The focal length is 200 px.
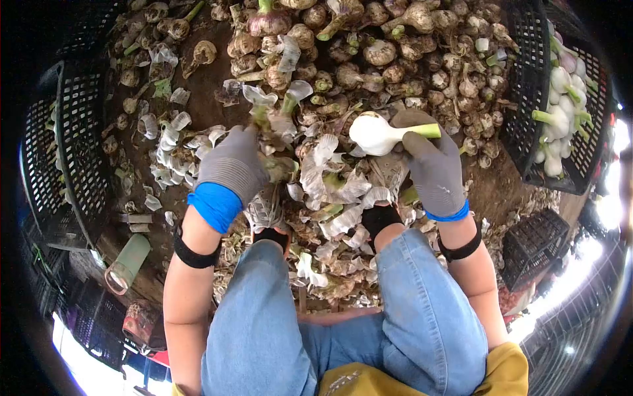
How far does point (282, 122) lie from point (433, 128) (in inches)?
9.20

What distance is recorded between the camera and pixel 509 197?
0.57 meters

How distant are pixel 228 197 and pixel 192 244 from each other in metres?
0.07

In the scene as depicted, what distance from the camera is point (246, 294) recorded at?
0.21 m

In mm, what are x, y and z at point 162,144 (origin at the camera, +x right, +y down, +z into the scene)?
(-317, -101, 288)

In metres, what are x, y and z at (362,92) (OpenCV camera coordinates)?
(0.072, -0.205, 0.356)

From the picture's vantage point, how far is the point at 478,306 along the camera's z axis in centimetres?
21.8

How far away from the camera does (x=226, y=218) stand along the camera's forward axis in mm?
187

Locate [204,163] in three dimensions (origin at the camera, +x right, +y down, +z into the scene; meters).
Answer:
(-0.144, -0.040, 0.207)

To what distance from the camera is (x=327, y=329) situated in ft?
1.34

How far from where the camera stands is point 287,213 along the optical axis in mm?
421

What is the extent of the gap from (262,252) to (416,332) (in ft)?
0.76

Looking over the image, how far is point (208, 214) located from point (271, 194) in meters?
0.21

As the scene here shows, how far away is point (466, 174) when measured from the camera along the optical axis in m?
0.50

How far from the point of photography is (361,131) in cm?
20.9

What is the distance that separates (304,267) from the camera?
0.50 m

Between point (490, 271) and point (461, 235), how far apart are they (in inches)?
4.09
